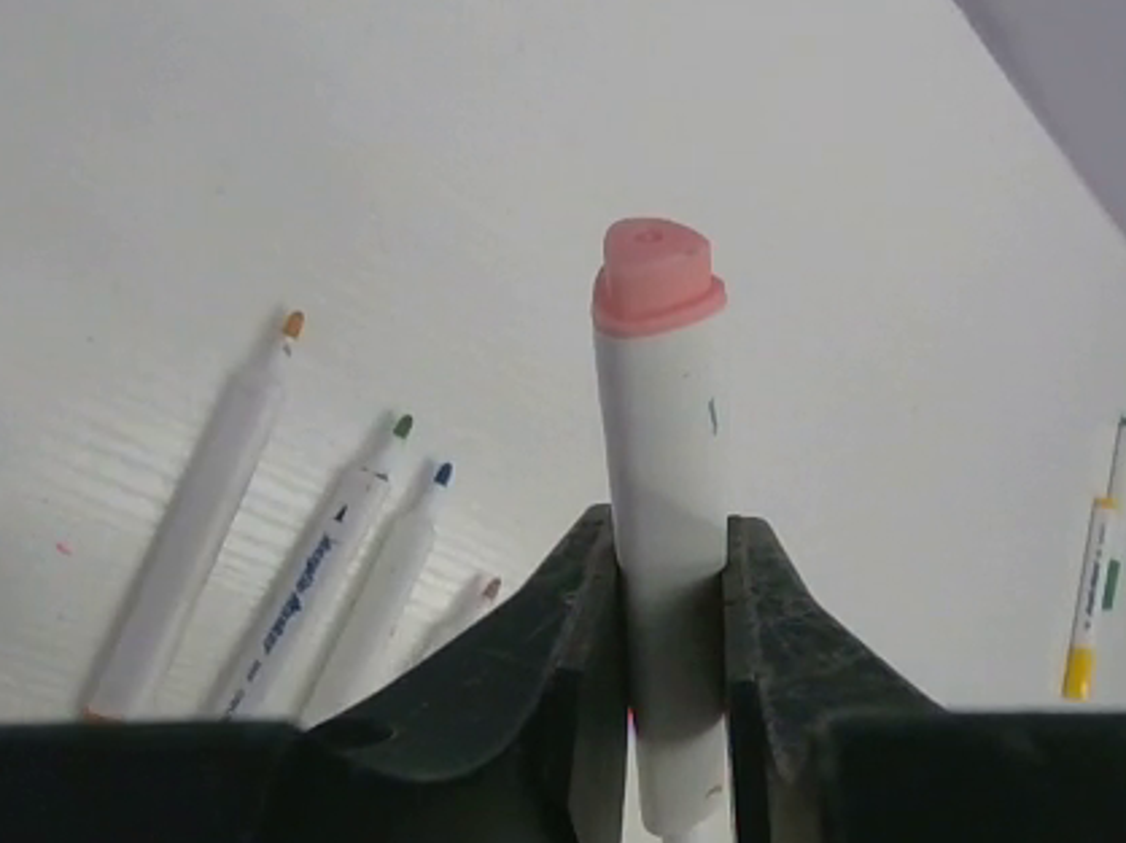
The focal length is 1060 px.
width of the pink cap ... 0.013m
